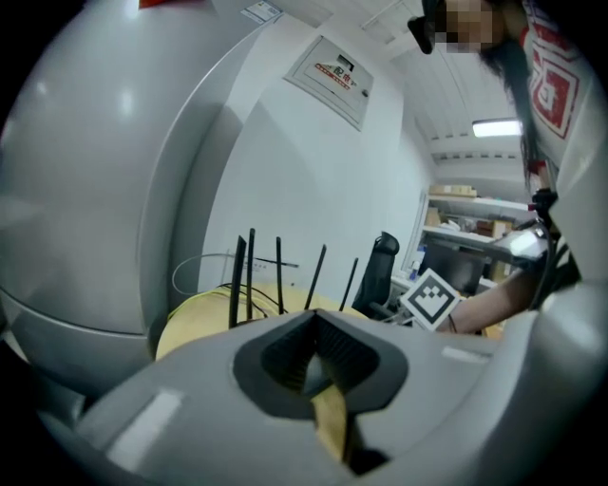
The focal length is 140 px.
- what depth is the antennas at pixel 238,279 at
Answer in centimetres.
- 18.2 centimetres
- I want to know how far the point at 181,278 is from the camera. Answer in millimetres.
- 559 millimetres
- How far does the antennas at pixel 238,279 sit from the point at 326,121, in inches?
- 29.0 inches
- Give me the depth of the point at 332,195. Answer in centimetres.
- 64.8 centimetres
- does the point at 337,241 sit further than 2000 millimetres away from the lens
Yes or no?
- no
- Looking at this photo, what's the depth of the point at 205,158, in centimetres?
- 52.5 centimetres
